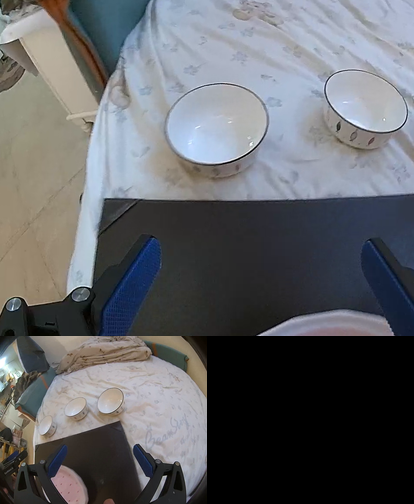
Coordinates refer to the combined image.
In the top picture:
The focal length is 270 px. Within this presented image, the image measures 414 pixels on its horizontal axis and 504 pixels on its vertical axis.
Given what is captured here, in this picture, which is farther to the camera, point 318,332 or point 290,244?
point 290,244

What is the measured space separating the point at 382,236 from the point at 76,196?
951 mm

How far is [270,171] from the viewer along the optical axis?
0.992 feet

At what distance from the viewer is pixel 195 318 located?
233mm

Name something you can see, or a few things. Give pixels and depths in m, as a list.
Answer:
- bed (301, 30): 0.425 m
- black board (279, 234): 0.262 m

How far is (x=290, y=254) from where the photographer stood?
250 millimetres

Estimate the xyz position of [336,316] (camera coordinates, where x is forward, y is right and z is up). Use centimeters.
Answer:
(17.3, 9.8, -12.1)

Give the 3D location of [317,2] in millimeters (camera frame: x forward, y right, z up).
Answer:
(496, 237, 387)

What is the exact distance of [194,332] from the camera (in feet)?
0.74

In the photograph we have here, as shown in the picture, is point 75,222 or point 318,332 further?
point 75,222

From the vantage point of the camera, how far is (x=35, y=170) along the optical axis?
1020 mm

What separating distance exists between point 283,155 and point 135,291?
0.845ft

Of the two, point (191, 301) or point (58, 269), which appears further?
point (58, 269)

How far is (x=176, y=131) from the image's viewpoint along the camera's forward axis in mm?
299

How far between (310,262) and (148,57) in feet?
1.29

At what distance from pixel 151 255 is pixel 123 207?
21.2 cm

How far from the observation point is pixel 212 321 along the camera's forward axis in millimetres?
229

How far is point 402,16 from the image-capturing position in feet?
1.40
